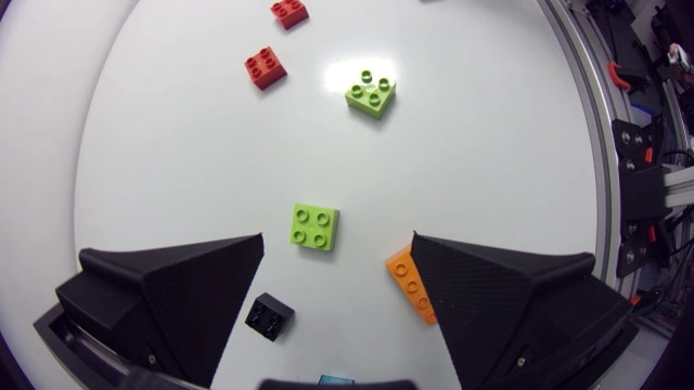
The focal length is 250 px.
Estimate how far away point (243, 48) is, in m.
0.245
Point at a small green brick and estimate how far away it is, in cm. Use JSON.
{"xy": [315, 226], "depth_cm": 17.9}
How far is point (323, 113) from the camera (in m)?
0.212
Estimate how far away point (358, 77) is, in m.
0.192
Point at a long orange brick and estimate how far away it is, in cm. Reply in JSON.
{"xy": [412, 284], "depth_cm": 15.9}
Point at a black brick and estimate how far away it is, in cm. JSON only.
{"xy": [267, 317], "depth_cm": 17.5}
